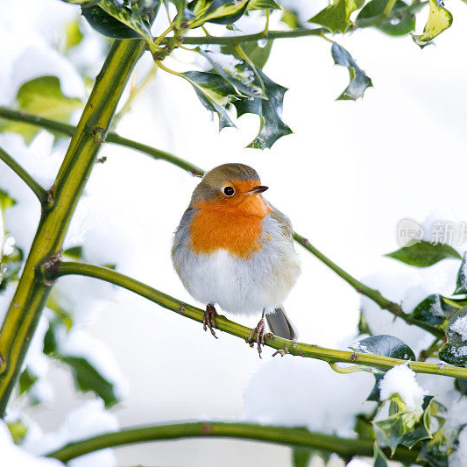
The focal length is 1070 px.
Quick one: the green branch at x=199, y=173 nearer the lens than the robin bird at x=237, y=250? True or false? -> true
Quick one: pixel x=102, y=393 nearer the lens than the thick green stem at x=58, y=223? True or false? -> false
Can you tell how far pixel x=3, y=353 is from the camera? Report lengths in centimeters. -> ~55.4 cm
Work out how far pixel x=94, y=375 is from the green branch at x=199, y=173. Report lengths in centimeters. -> ~17.0 cm
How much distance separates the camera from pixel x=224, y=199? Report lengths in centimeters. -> ~74.0 cm
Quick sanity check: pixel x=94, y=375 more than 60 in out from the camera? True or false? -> false
